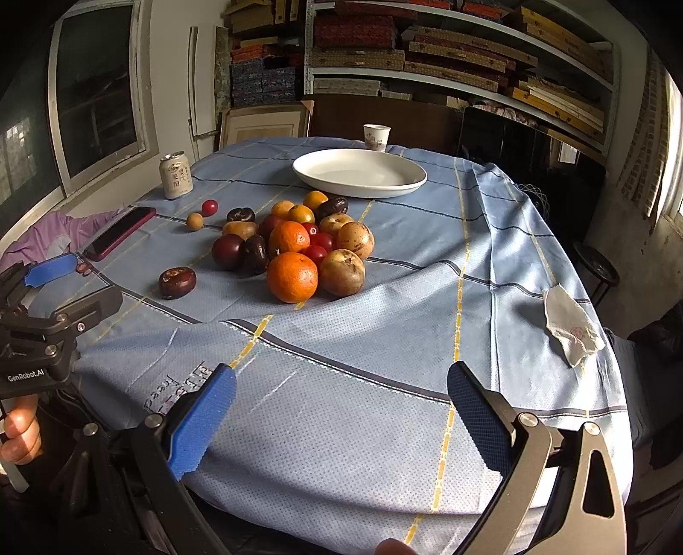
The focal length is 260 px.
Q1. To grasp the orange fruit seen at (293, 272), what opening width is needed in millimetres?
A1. 45

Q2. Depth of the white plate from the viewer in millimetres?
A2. 511

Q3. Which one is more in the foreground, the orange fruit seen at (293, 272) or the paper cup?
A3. orange fruit

